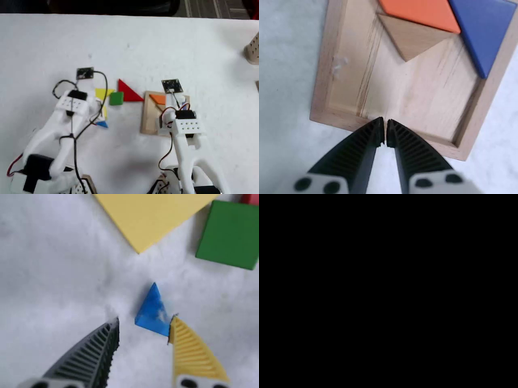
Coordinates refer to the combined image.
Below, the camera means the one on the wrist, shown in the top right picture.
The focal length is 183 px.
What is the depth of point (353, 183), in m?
0.076
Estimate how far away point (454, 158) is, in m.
0.149
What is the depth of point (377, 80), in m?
0.141
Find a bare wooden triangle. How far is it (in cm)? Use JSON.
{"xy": [412, 38], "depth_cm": 12.7}
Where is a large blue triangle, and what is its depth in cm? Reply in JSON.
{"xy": [486, 29], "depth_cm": 12.1}
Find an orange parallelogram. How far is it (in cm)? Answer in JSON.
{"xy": [417, 10], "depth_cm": 12.0}
